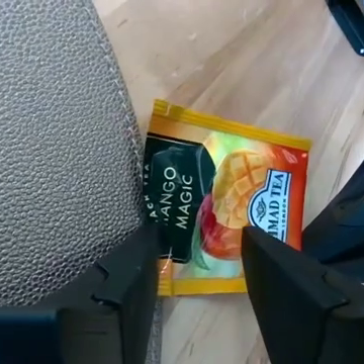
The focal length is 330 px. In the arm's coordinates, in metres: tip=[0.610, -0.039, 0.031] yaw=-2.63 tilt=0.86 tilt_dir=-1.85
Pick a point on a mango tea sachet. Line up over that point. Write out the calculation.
Mango tea sachet: pixel (227, 209)
Going straight down, the gripper lands at: (203, 241)
Gap right in the image ≈ 0.009 m
Gap up in the image ≈ 0.012 m
Image right, in the arm's axes = (cos(yaw), sin(yaw)) = (cos(-2.63), sin(-2.63)) = (-0.872, -0.490)
Image up, in the arm's axes = (-sin(yaw), cos(yaw)) = (0.490, -0.872)
Move = gap right × image right + gap up × image up = 0.009 × (-0.872, -0.490) + 0.012 × (0.490, -0.872) = (-0.002, -0.015) m
New position = tip + move = (0.610, -0.039) + (-0.002, -0.015) = (0.608, -0.054) m
Length of the move = √((-0.002)² + (-0.015)²) = 0.015 m
Already lined up (within 0.02 m)? 0.015 < 0.02, so yes
